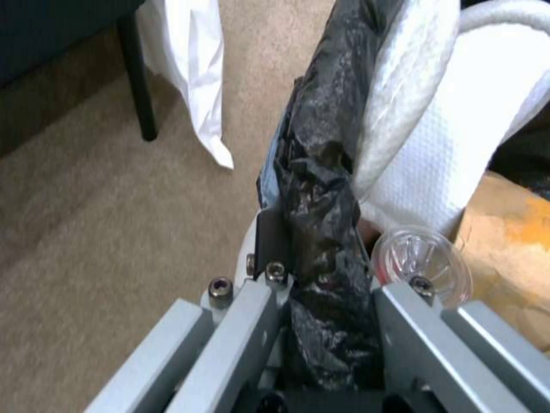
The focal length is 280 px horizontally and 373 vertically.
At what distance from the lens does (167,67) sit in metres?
0.458

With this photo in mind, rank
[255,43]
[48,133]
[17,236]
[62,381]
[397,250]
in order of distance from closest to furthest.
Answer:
1. [397,250]
2. [62,381]
3. [17,236]
4. [48,133]
5. [255,43]

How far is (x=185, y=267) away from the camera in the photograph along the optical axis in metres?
0.413

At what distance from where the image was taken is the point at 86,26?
0.943 feet

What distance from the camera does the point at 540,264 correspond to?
0.155 meters

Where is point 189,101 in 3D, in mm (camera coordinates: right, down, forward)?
(-117, -109, 394)

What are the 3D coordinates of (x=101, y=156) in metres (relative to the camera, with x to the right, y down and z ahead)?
(-0.277, -0.058, 0.450)

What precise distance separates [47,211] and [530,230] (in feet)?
1.747

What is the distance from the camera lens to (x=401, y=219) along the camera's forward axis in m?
0.191

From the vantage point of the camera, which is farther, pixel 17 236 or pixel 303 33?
pixel 303 33

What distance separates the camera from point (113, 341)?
35.8cm

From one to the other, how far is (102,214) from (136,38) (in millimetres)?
197

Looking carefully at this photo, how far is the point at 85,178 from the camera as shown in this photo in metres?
0.430

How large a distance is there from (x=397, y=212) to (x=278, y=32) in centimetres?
56.5

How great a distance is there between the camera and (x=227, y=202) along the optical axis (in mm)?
467

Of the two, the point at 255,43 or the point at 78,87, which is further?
the point at 255,43

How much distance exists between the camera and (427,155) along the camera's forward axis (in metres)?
0.170

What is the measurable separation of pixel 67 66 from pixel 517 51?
62.5 cm

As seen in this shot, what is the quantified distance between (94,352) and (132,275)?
0.083 meters

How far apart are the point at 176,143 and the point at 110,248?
6.62 inches

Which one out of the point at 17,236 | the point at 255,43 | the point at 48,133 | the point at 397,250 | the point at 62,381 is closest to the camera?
the point at 397,250

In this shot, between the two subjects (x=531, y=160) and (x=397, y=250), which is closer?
(x=397, y=250)

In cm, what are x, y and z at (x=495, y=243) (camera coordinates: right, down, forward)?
(13.1, 1.7, 16.3)
